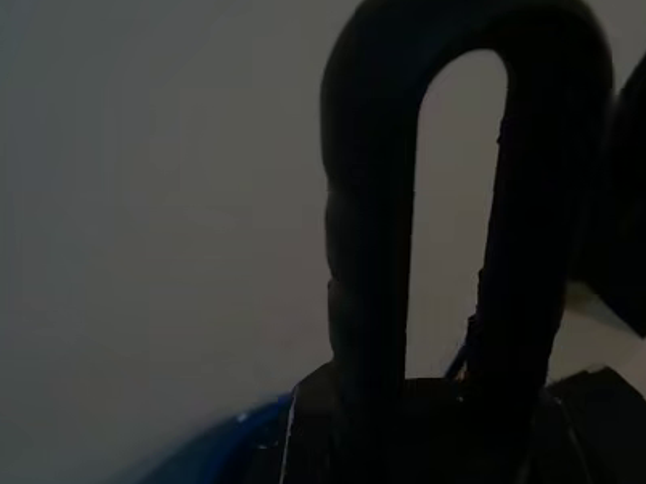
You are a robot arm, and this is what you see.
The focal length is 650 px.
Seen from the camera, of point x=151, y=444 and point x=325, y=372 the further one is point x=151, y=444.
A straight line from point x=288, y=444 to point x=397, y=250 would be 3 cm long.
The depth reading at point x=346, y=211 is 6 cm.
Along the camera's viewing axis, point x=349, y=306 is 6 cm out.
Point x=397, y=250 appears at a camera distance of 6 cm.
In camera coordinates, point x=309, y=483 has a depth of 7 cm.
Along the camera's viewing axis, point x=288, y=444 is 7 cm out.
